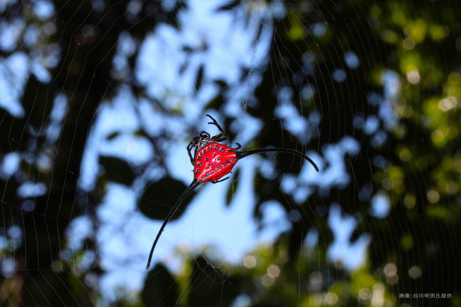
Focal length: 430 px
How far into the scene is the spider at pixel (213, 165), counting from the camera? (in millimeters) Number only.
75
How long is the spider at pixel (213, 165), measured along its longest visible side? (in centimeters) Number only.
3.3
